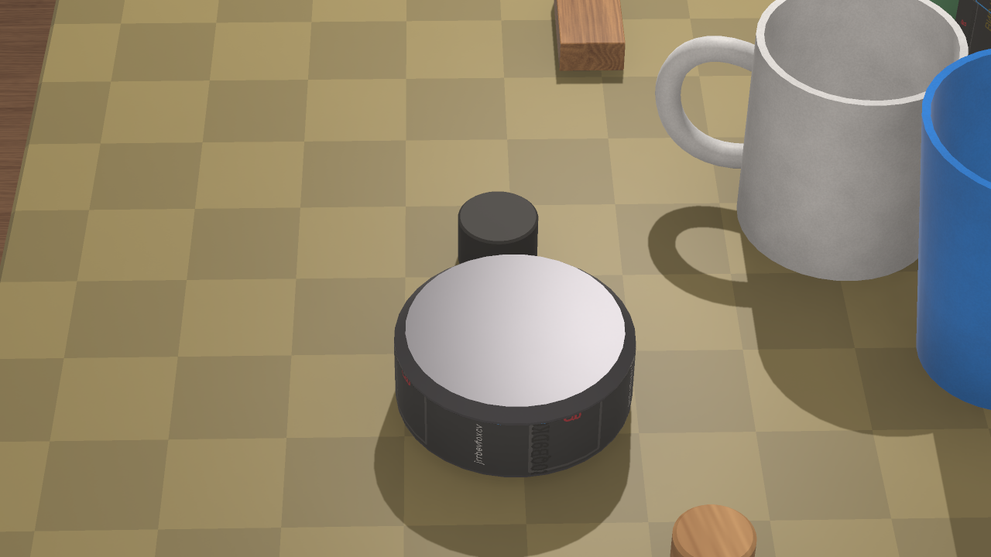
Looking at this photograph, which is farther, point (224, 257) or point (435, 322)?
point (224, 257)

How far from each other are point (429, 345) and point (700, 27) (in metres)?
0.26

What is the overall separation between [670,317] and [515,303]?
0.247 ft

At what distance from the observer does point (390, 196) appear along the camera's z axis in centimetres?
86.2

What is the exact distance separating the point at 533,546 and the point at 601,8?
292 millimetres

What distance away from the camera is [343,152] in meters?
0.88

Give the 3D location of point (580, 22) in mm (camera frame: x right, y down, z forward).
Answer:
(36, -110, 925)

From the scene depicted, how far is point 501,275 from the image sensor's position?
0.78 metres

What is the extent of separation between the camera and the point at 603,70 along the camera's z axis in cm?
92.4

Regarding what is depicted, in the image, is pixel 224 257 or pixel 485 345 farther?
pixel 224 257

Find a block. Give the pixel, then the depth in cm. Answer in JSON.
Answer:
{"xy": [589, 35], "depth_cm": 91.8}

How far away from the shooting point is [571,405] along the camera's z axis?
732 millimetres

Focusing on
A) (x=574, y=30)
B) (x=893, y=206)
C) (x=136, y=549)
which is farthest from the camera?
(x=574, y=30)

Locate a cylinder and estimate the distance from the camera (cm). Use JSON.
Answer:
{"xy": [496, 226], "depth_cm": 81.6}

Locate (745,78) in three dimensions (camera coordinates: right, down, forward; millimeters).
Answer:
(106, -85, 921)

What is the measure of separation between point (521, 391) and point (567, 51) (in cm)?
22.8

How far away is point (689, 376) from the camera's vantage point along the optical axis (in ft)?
2.59

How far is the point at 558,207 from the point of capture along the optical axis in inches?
33.77

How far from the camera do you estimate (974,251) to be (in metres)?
0.72
